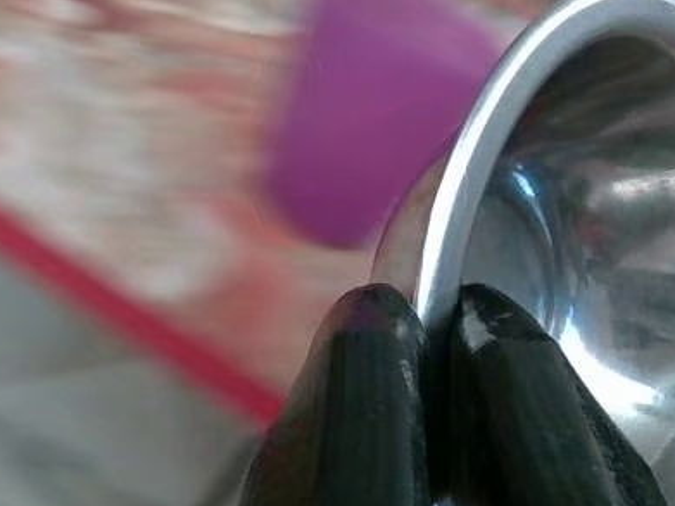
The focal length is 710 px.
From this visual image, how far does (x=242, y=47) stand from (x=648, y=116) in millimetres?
246

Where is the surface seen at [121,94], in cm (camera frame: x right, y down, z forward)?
(-8.2, -6.0, 26.9)

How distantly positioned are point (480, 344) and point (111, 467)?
3.016ft

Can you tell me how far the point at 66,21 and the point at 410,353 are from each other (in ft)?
0.904

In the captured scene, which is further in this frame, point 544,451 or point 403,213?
point 403,213

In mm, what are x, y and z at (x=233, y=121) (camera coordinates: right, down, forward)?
(-42, -53, 288)

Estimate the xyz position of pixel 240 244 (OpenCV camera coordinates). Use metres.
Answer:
(-0.031, -0.003, 0.228)

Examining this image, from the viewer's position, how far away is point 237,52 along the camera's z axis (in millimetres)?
343

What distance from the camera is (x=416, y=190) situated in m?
0.102

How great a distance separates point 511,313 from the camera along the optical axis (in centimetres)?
8.3

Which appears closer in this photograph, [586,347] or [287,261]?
[586,347]

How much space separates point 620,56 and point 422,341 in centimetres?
7.6

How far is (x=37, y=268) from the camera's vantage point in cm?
20.8

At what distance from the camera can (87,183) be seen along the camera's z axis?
221mm

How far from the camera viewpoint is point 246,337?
198 mm

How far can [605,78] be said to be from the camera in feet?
0.435

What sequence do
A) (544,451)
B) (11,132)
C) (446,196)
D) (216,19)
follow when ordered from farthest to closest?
(216,19)
(11,132)
(446,196)
(544,451)

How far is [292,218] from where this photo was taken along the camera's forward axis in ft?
0.823

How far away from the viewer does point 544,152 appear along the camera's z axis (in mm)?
152

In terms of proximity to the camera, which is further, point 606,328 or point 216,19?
point 216,19

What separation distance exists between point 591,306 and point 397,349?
0.364 feet

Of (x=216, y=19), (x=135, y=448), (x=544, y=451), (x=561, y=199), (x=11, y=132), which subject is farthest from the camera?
(x=135, y=448)
